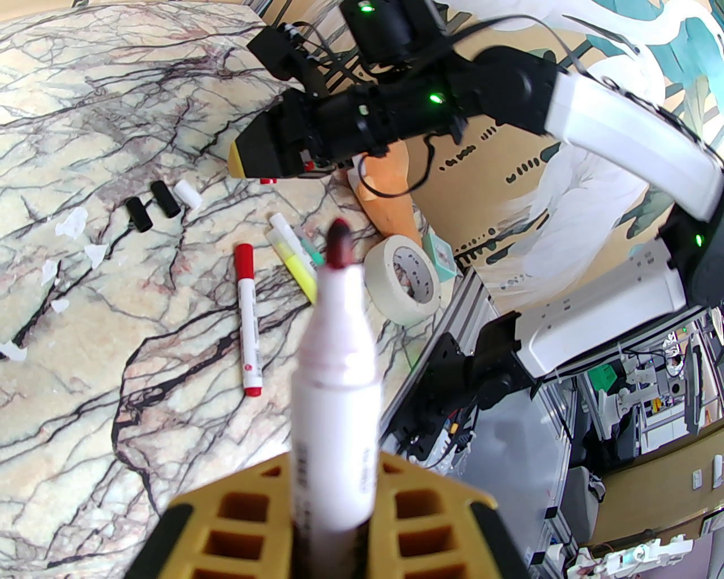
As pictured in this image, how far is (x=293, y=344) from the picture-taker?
1.188 ft

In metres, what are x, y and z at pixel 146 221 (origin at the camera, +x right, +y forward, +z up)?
(-0.160, 0.300, 0.050)

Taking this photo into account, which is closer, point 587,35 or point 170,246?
point 170,246

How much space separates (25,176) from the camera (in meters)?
0.238

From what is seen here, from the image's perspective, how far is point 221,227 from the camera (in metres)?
0.363

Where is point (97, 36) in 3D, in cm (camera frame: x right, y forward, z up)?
(-31.0, 33.9, 32.2)

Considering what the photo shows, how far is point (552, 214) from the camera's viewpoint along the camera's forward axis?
0.572 m

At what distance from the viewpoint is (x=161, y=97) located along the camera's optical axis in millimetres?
377

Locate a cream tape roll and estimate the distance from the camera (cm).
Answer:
(403,276), 49.0 cm

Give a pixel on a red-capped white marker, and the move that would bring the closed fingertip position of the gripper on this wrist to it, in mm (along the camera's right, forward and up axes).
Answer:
(249, 327), offset (-65, 229, 3)

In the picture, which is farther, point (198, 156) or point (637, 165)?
point (198, 156)

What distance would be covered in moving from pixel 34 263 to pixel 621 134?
1.491 feet

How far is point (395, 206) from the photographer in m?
0.496

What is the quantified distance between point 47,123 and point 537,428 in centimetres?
92.0

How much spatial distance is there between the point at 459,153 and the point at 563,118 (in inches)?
17.27

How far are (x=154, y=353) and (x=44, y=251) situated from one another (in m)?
0.127

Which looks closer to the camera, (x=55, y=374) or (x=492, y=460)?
(x=55, y=374)

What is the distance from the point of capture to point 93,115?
12.07 inches

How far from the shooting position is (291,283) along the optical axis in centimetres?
39.1
